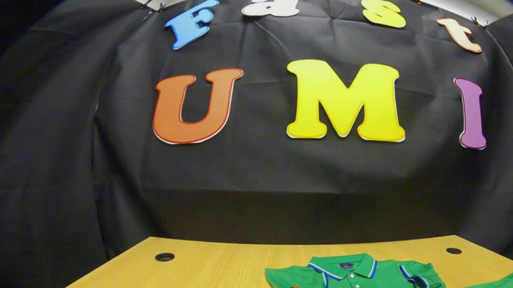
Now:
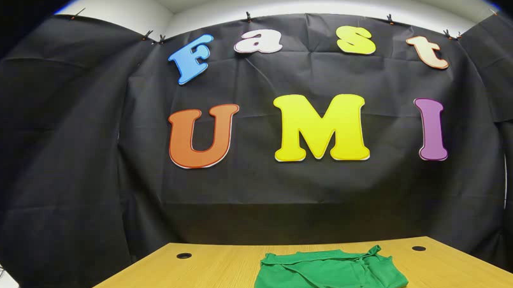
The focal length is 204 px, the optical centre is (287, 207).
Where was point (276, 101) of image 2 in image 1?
[291, 66]
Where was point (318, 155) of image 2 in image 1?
[342, 132]
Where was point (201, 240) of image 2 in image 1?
[188, 235]
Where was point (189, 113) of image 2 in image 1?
[181, 79]
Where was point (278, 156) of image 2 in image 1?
[291, 131]
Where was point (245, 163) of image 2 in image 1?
[248, 139]
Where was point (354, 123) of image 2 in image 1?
[386, 97]
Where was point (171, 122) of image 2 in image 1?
[158, 90]
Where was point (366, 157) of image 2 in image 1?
[401, 139]
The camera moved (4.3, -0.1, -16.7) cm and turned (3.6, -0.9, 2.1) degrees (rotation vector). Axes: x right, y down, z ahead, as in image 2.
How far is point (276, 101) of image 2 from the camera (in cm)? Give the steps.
In image 1: (291, 66)
Lens distortion: too large to triangulate
Estimated depth ≈ 66.5 cm
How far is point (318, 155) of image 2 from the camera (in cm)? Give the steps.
In image 1: (342, 132)
Lens distortion: too large to triangulate
Estimated depth ≈ 67.9 cm
